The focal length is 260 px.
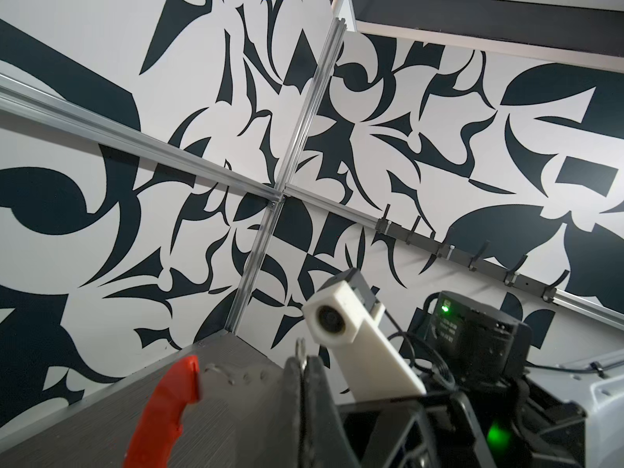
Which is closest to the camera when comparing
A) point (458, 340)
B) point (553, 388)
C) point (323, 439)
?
point (323, 439)

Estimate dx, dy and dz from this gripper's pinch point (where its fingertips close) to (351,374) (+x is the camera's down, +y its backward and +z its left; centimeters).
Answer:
(4.3, -8.8, -3.2)

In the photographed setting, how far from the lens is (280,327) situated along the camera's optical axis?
81.5 centimetres

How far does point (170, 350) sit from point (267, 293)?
30.1 cm

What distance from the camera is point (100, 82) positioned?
30.6cm

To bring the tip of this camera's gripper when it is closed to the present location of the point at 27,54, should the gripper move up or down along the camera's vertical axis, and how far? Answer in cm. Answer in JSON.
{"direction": "up", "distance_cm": 21.6}

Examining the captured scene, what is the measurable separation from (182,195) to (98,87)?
0.216m

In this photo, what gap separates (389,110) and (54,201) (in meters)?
0.747

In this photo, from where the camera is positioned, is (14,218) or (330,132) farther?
(330,132)

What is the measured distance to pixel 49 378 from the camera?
38.6 cm

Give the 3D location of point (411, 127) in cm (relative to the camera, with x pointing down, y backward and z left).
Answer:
(-27.3, -71.9, -27.1)

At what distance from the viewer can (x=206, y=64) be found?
43.2cm

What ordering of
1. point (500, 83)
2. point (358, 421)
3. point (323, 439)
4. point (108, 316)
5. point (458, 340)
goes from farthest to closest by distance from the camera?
point (500, 83) → point (108, 316) → point (458, 340) → point (358, 421) → point (323, 439)

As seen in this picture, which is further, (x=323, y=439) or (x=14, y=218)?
(x=14, y=218)

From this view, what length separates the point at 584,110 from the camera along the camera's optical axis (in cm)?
61.3

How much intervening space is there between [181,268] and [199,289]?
107 mm

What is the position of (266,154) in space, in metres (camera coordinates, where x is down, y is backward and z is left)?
(-0.204, -0.703, 0.125)

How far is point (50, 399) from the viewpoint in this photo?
398 mm

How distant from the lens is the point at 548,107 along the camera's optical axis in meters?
0.633

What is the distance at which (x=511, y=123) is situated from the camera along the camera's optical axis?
0.654 meters

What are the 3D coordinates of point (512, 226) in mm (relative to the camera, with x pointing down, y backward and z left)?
(-19, -648, -477)

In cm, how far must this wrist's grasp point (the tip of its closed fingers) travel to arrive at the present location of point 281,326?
75.7

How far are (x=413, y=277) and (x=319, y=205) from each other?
0.314 metres

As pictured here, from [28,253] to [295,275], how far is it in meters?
0.588

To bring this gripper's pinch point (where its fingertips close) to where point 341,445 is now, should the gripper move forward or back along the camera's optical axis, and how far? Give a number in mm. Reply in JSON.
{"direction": "back", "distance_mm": 35}

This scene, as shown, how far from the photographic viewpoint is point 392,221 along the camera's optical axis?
727 mm

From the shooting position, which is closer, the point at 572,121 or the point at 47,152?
the point at 47,152
